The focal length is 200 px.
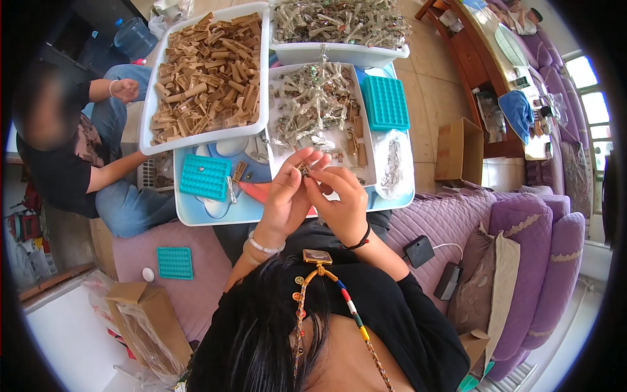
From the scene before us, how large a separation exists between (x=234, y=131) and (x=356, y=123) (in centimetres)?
26.4

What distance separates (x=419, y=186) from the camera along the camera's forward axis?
105.3 centimetres

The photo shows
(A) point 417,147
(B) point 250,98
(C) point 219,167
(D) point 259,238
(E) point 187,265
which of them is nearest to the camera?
(D) point 259,238

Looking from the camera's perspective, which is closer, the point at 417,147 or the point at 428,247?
the point at 428,247

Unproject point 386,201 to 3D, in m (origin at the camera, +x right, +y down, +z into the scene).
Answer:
(0.169, 0.005, 0.434)

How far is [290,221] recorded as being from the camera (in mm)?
287

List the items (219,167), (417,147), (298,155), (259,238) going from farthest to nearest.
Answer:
(417,147) → (219,167) → (259,238) → (298,155)

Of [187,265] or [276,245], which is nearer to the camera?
[276,245]

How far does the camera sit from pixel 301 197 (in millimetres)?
289

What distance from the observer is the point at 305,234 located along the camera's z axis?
0.423 meters

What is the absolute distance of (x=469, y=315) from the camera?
1.547 ft

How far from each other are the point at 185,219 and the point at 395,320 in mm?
474

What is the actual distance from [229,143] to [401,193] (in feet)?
1.337

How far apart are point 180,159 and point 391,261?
507 mm

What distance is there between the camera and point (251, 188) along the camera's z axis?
42.3cm

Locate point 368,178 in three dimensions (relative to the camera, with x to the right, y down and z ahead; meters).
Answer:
(0.129, -0.047, 0.444)

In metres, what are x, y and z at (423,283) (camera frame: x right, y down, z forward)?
(0.372, 0.279, 0.552)

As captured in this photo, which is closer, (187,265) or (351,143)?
(351,143)

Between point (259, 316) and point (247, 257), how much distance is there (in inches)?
5.37

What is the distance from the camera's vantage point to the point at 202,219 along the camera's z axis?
0.422 m

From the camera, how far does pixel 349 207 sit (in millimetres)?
241

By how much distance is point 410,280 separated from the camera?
329 millimetres

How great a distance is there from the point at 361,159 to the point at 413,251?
0.305 meters
